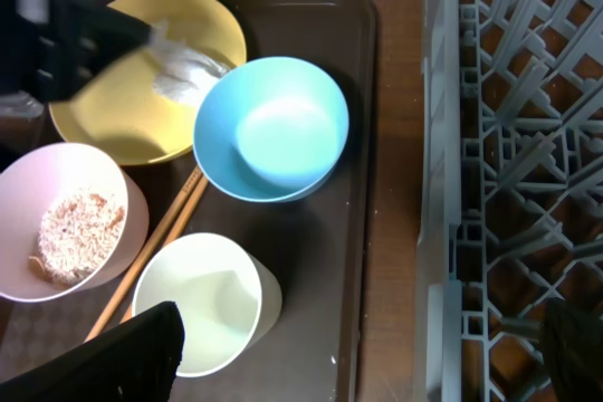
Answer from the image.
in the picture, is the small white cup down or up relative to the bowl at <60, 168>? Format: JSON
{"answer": "down"}
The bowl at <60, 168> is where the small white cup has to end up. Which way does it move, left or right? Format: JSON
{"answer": "left"}
